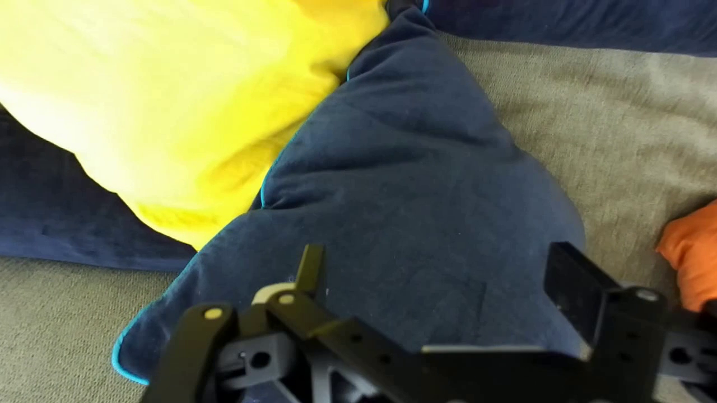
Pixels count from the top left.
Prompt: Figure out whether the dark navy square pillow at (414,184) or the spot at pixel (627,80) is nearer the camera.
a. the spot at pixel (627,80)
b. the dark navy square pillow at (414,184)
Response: b.

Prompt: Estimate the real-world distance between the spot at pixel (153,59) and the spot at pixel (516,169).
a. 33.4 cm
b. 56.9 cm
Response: a.

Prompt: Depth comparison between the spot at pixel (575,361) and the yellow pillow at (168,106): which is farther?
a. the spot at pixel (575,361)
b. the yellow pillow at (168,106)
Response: b.

